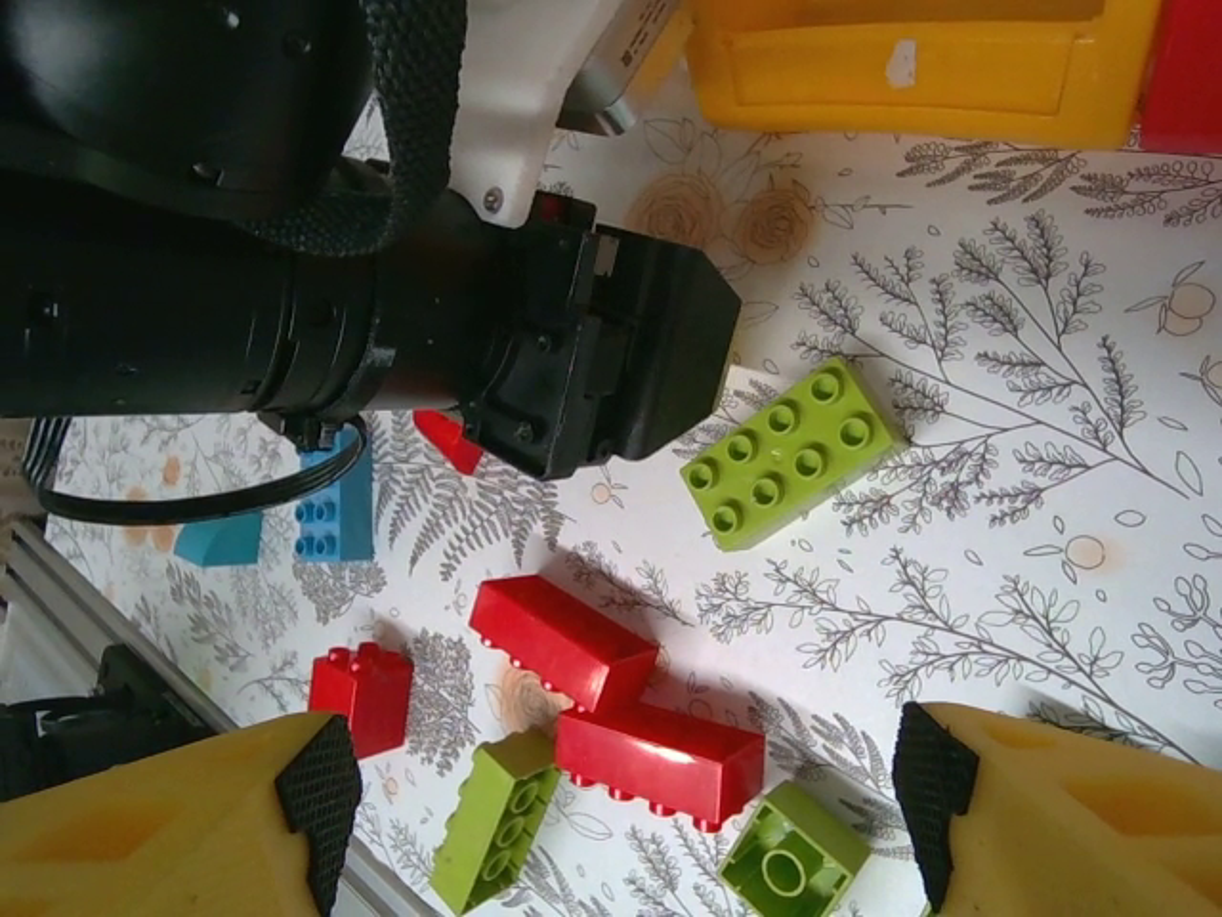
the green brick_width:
3.4 cm
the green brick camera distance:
22.5 cm
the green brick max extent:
6.3 cm
